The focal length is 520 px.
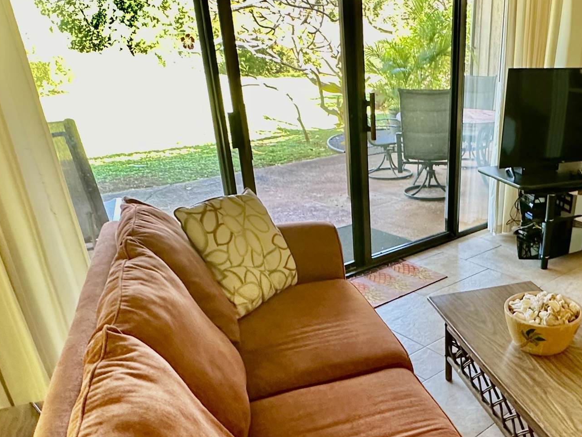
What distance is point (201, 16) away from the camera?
2.77 m

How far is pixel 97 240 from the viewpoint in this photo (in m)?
2.14

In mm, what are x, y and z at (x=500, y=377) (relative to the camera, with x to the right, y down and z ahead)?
(693, 524, 1561)

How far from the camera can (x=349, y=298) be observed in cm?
218

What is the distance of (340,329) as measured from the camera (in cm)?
194

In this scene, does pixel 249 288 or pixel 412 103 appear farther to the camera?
pixel 412 103

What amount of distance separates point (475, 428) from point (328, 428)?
86cm

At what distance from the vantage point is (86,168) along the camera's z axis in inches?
105

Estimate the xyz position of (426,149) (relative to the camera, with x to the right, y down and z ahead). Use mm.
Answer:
(1002, -488, 3756)

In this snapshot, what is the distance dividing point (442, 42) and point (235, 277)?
7.64 ft

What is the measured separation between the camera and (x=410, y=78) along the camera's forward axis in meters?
3.50

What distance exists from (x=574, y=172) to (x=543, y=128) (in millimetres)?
399

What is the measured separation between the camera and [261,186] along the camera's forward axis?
3152mm

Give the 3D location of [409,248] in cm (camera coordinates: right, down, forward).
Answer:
(88, 22, 374)

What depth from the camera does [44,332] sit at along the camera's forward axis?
249cm

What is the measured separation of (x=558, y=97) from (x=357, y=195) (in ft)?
5.12

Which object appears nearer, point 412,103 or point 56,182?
point 56,182

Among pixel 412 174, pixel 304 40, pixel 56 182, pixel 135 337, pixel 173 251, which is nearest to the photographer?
pixel 135 337

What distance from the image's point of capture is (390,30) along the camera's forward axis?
3.33 m

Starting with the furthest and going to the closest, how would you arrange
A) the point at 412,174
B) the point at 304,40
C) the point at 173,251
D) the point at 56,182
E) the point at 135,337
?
the point at 412,174 → the point at 304,40 → the point at 56,182 → the point at 173,251 → the point at 135,337

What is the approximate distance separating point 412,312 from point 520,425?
1226 millimetres

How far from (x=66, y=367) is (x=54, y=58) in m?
1.58

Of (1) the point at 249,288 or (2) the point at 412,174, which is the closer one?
(1) the point at 249,288
